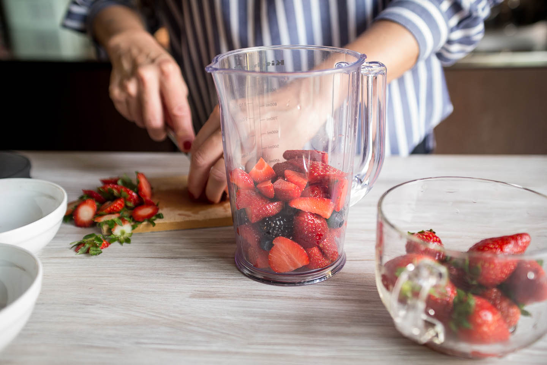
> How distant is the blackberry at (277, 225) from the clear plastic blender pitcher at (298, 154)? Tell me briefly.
Around 5 centimeters.
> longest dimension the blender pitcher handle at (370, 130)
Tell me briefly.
Roughly 11 centimeters.
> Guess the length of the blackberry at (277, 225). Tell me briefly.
2 centimeters, roughly.
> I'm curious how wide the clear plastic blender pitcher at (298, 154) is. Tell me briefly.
About 11 centimeters.
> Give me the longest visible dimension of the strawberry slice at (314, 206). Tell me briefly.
close to 3 centimeters
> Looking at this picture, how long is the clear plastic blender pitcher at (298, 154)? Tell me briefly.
About 17 centimeters.
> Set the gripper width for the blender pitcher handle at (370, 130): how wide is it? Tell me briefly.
About 2 centimeters across.
